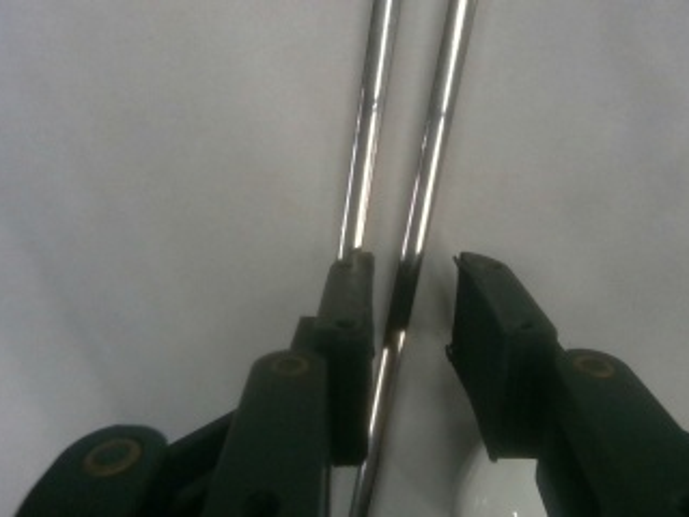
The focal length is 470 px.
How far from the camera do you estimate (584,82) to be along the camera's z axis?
109 millimetres

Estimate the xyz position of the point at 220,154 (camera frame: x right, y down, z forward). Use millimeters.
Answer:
(-29, -25, 114)

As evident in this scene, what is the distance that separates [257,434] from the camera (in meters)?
0.057

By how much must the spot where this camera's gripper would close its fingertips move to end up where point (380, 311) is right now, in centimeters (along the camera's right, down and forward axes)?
(-0.7, 0.6, 0.4)

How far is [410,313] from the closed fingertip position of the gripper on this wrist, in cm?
0.8

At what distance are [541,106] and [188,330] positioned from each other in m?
0.102

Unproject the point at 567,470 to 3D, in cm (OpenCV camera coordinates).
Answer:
(2.9, 2.8, 5.9)

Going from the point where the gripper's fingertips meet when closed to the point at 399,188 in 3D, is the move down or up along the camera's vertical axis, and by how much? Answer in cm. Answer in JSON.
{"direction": "up", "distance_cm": 2.4}

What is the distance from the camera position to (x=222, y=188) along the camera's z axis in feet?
0.375

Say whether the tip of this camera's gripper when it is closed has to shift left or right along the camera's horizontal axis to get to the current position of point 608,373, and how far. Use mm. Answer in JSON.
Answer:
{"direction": "right", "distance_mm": 22}

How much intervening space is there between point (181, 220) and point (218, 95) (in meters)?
0.031

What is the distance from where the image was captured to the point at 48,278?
118mm

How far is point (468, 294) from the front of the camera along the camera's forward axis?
0.279ft

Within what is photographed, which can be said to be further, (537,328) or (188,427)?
(188,427)

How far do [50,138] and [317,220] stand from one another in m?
0.066

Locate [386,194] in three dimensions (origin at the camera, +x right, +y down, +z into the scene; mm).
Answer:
(10, -15, 113)

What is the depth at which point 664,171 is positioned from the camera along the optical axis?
11.0cm

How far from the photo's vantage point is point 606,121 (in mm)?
109

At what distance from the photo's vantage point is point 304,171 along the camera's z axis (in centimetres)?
11.3

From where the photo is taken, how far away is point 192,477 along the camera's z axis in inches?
2.49

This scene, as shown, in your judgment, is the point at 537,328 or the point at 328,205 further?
the point at 328,205

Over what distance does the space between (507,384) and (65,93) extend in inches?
4.57

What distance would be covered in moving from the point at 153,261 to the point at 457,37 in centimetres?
9.0

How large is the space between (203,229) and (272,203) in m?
0.018

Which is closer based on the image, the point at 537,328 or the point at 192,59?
the point at 537,328
